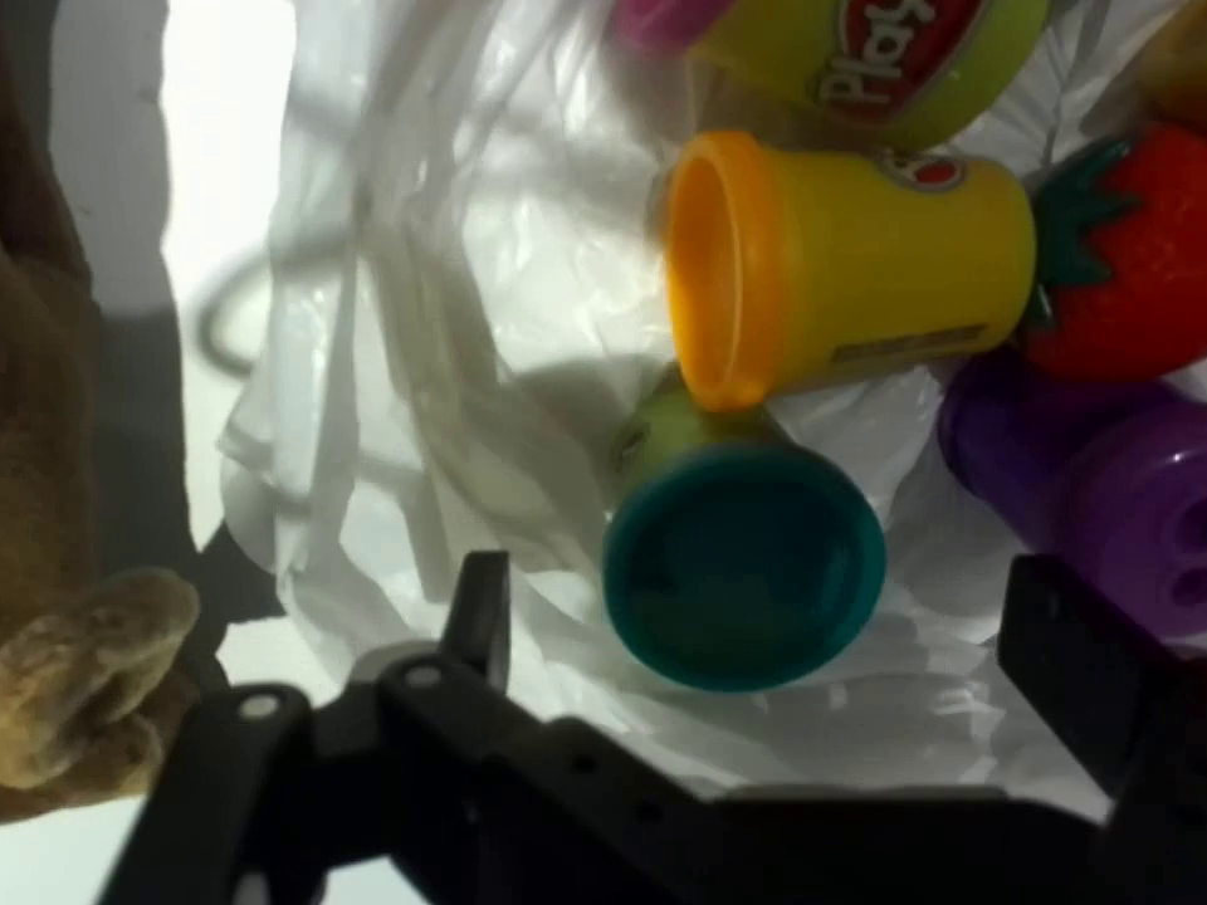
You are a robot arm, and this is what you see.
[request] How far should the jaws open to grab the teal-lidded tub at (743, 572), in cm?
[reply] About 5.0 cm.
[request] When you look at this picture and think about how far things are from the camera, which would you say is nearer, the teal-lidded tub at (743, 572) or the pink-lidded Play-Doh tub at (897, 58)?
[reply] The pink-lidded Play-Doh tub.
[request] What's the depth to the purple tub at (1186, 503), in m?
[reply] About 0.158 m.
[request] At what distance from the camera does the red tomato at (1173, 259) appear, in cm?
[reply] About 15.2 cm.
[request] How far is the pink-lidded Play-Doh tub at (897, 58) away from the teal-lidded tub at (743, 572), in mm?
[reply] About 88 mm.
